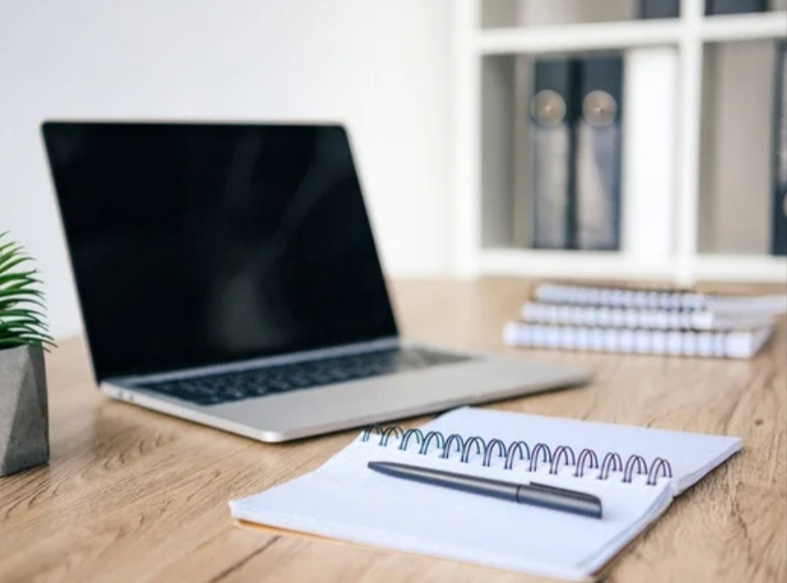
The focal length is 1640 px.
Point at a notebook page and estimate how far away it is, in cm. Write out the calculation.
Location: (599, 440)
Endpoints: (435, 419), (738, 450)
Size in pixels = √((738 − 435)² + (450 − 419)²) = 305 px
Physical size ≈ 19.8 cm
Distance from the camera = focal length × physical size / size in pixels = 1640 × 19.8 / 305 = 106.5 cm
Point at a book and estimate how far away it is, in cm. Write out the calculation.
Location: (639, 339)
Endpoints: (502, 334), (765, 342)
Size in pixels = √((765 − 502)² + (342 − 334)²) = 263 px
Physical size ≈ 22.2 cm
Distance from the camera = focal length × physical size / size in pixels = 1640 × 22.2 / 263 = 138.4 cm
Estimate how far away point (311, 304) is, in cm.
135.0
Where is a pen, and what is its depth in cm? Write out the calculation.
Location: (497, 489)
Endpoints: (368, 465), (600, 507)
Size in pixels = √((600 − 368)² + (507 − 465)²) = 236 px
Physical size ≈ 13.5 cm
Distance from the camera = focal length × physical size / size in pixels = 1640 × 13.5 / 236 = 93.8 cm
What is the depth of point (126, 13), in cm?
195.6
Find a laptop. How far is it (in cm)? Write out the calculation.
Location: (247, 280)
Endpoints: (50, 167), (584, 382)
Size in pixels = √((584 − 50)² + (382 − 167)²) = 576 px
Physical size ≈ 44.5 cm
Distance from the camera = focal length × physical size / size in pixels = 1640 × 44.5 / 576 = 126.7 cm
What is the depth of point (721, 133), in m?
2.050
